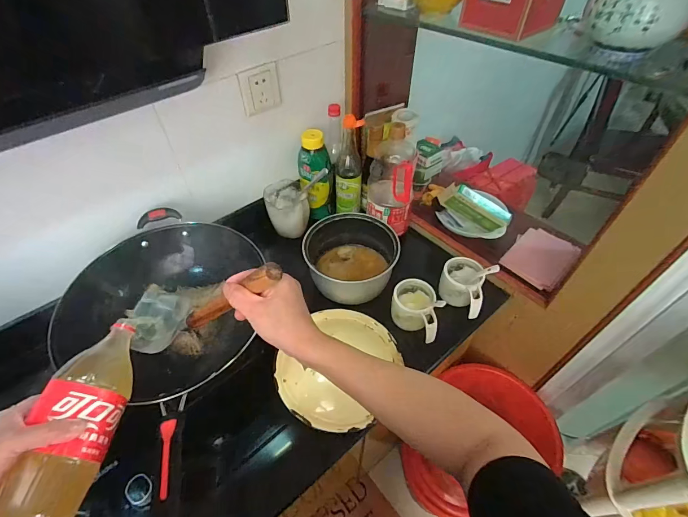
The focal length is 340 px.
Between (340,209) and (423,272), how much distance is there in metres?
0.283

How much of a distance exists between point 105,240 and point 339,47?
65.1 cm

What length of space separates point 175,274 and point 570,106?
6.091 feet

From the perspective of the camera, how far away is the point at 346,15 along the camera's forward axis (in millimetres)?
737

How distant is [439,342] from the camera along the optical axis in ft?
2.696

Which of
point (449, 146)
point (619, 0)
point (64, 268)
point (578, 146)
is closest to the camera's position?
point (619, 0)

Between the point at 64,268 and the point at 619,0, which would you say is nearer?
the point at 619,0

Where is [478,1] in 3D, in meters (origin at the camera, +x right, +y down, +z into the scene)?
(0.218, -0.416, 0.579)

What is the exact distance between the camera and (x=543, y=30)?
0.598 meters

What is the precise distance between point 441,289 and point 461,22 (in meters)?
0.498

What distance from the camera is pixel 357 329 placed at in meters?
0.718

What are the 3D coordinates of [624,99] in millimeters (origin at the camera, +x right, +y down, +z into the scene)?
(1606, -911, 2073)

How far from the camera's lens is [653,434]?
65.1cm

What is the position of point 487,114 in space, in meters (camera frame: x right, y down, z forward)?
(0.756, -0.761, 1.878)

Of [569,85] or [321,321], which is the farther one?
[569,85]

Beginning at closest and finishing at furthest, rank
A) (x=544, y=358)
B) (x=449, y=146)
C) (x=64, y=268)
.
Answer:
(x=64, y=268)
(x=544, y=358)
(x=449, y=146)

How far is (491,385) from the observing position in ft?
2.980

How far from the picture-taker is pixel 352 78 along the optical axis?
81.5cm

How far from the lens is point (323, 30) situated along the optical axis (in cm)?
72.2

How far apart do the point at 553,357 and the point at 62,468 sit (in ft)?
2.892

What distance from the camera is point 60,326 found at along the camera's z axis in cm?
52.5

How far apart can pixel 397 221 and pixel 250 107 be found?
40.8 centimetres

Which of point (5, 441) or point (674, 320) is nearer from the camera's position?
point (5, 441)
